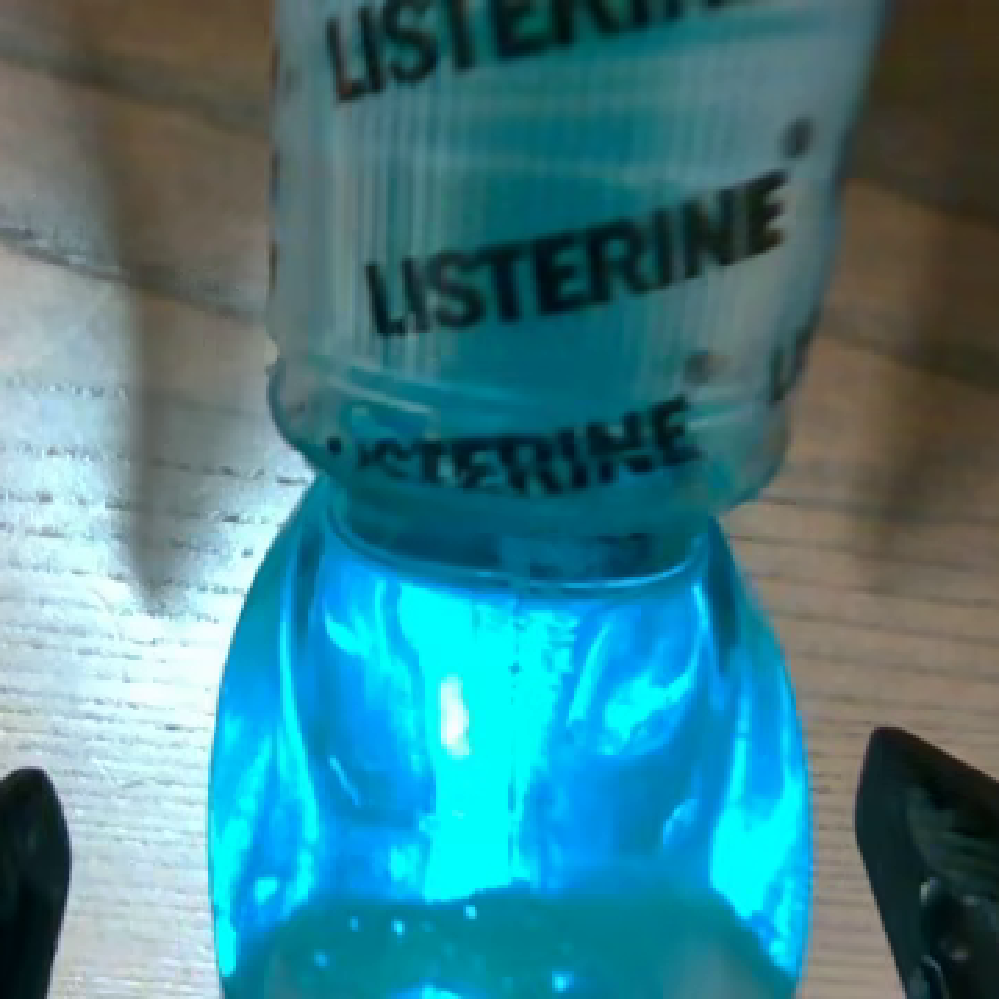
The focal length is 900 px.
the bottle at <511, 789> z distance from camera ... 3 inches
